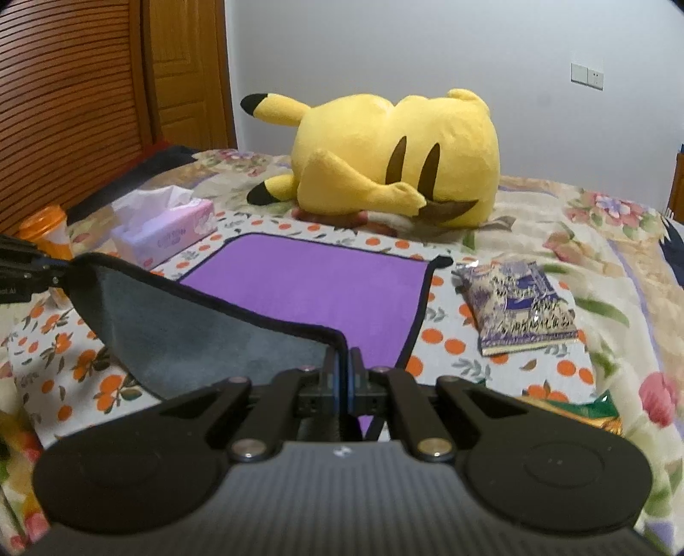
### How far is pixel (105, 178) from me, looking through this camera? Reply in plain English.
I'd estimate 0.717 m.

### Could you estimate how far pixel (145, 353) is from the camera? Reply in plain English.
Its depth is about 0.204 m.

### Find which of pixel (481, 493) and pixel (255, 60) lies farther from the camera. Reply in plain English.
Pixel (255, 60), it's more distant.

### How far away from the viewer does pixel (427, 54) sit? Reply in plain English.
Somewhere near 1.177 m.

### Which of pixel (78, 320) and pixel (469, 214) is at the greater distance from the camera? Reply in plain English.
Pixel (469, 214) is further away.

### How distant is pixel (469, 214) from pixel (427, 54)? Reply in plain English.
1.204 m

